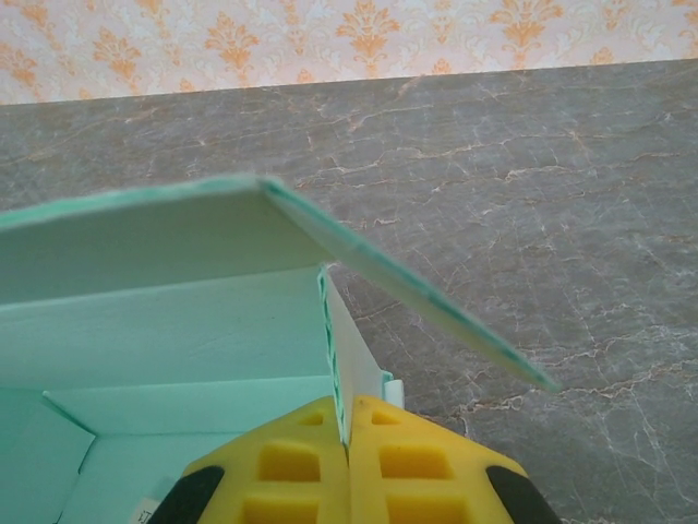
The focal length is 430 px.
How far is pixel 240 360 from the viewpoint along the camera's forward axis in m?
0.137

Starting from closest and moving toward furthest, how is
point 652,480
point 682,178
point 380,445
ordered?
1. point 380,445
2. point 652,480
3. point 682,178

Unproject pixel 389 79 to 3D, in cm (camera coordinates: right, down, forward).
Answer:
(3.5, -17.1, 40.6)

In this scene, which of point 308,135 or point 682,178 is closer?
point 682,178

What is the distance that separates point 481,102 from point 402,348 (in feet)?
0.789

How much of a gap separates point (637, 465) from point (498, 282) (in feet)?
0.324

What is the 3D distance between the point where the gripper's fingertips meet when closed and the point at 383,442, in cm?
2.3

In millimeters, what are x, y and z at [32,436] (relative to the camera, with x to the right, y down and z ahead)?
(-128, 71, 169)

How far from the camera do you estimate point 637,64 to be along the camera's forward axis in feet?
1.169

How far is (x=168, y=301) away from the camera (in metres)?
0.105

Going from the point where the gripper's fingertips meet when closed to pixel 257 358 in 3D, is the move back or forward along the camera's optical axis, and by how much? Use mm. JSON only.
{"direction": "forward", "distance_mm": 41}

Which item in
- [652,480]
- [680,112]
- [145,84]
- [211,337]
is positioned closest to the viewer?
[211,337]

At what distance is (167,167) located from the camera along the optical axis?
359 millimetres

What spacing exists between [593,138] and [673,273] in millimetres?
125

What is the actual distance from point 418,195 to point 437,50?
20.0cm

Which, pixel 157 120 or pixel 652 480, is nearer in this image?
pixel 652 480

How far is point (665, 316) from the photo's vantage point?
0.199 meters

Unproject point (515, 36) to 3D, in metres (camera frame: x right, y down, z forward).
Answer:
(0.147, -0.201, 0.383)

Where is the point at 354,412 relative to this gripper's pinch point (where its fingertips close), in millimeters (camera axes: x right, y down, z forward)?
(0, -5, -11)

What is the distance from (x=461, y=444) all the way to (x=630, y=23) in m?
0.430

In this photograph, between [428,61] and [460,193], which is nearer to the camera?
[460,193]

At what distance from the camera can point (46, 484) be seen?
0.173 metres

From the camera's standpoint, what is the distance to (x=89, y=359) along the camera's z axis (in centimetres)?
14.0

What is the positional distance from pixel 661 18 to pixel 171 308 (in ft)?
1.460

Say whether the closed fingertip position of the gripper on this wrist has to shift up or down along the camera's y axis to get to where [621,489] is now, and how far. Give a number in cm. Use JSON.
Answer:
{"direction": "down", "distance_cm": 5.0}

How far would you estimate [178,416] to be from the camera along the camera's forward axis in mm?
176

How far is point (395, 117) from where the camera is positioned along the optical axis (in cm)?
35.6
